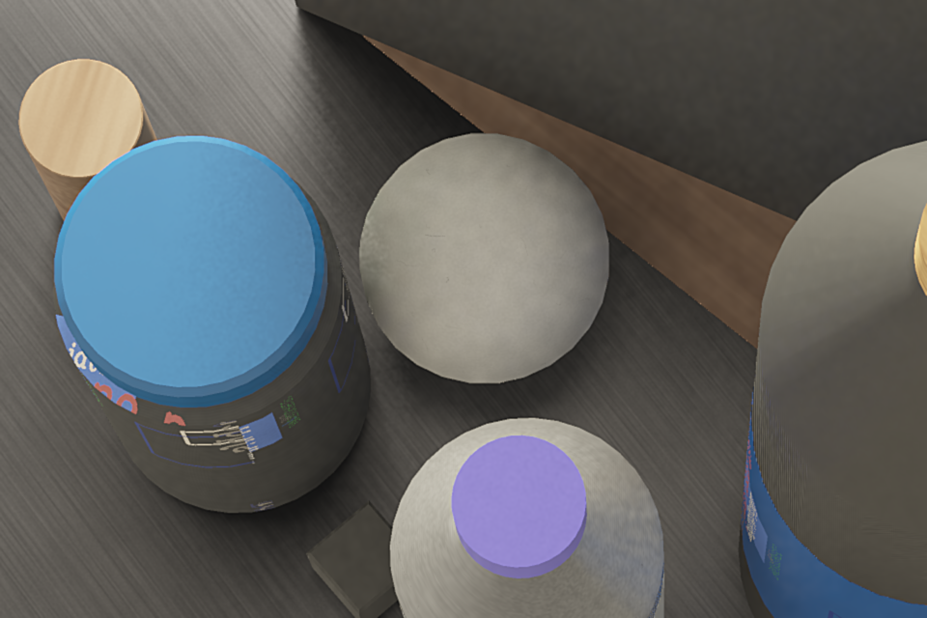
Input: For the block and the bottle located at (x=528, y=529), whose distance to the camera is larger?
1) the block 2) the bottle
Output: 1) the block
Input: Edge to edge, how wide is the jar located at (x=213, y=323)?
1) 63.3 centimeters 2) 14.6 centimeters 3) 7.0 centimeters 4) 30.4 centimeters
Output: 3) 7.0 centimeters
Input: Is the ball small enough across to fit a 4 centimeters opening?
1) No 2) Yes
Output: 1) No
